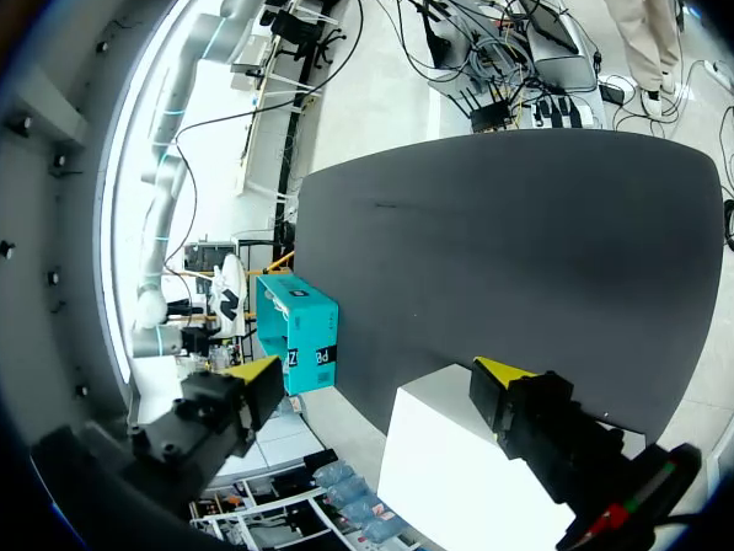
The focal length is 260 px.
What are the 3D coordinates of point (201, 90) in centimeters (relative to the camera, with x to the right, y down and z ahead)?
(-230.9, -249.0, 229.1)

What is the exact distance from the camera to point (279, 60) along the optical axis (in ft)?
8.82

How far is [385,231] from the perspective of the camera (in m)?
0.57

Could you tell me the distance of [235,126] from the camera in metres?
2.70

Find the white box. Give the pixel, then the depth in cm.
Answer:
(466, 474), 23.8 cm

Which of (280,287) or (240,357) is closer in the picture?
(280,287)

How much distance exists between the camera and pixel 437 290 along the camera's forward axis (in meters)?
0.46

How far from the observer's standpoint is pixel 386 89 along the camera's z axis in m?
1.68

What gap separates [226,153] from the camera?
2.73 meters

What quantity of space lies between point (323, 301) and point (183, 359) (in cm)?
350.4

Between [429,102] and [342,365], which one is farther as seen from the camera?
[429,102]

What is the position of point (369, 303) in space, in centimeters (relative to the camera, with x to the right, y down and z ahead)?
(0.6, 6.7, 62.6)

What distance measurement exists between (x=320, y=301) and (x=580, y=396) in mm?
668

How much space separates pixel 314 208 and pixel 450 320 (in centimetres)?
62.7

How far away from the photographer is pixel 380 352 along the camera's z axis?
0.60 m

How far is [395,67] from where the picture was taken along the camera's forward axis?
5.225ft

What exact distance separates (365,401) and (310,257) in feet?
1.69

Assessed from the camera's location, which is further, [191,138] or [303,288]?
[191,138]
